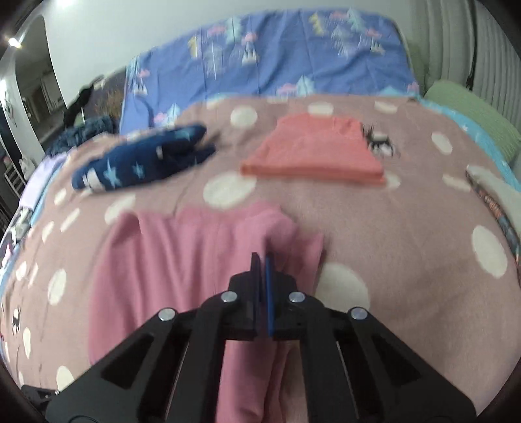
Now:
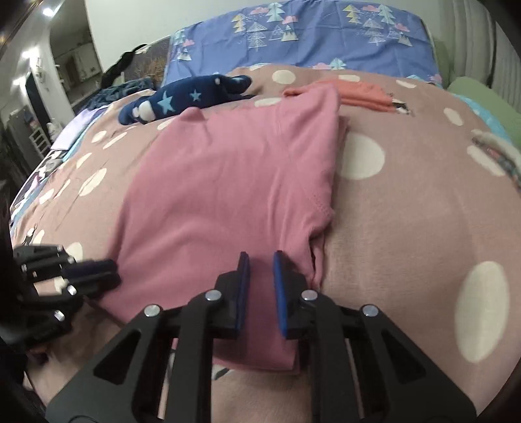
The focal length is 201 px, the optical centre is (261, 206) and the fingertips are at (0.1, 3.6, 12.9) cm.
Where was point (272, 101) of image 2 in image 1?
[223, 186]
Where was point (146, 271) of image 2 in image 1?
out of view
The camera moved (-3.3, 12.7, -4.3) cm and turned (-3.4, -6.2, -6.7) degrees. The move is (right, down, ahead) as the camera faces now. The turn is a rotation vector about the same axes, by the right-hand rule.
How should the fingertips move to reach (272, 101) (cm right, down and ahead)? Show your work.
Same point in image 1: (223, 186)
Lens distortion: too large to triangulate
Estimated depth ≈ 29.5 cm
Right of the camera ≈ 1.8 cm
Down from the camera ≈ -17.3 cm
Offset = (right, down, depth) - fingertips = (1.8, -17.3, 29.5) - (0.1, 3.6, 12.9) = (1.7, -20.9, 16.6) cm
If I closed now, would that point be between the fingertips? no
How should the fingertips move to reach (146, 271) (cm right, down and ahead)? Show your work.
Same point in image 1: out of view, so can't triangulate
Estimated depth ≈ 12.8 cm
Right of the camera ≈ -8.6 cm
Down from the camera ≈ 4.9 cm
Offset = (right, down, depth) - fingertips = (-8.6, 4.9, 12.8) - (0.1, 3.6, 12.9) = (-8.7, 1.3, -0.1) cm
If I closed now, would that point be between the fingertips? no
